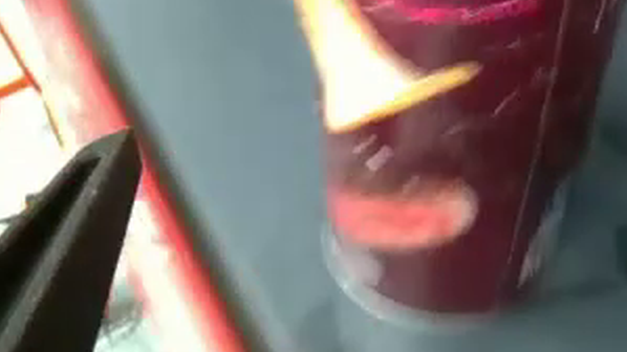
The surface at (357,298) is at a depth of 21 centimeters.
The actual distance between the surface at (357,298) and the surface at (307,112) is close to 8 centimeters.
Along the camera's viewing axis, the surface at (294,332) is 20 centimeters out.
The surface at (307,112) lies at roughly 26 centimeters from the camera.
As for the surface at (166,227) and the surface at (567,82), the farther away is the surface at (166,227).
